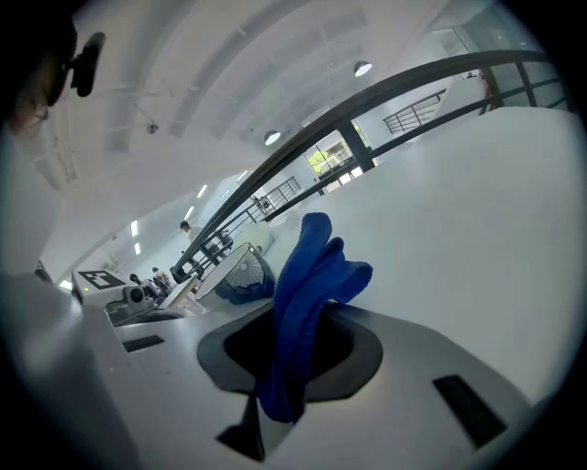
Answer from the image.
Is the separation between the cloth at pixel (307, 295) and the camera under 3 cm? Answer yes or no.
no
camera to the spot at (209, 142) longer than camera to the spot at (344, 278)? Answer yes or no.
yes
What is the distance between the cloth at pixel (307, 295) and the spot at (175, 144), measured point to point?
444.7 cm
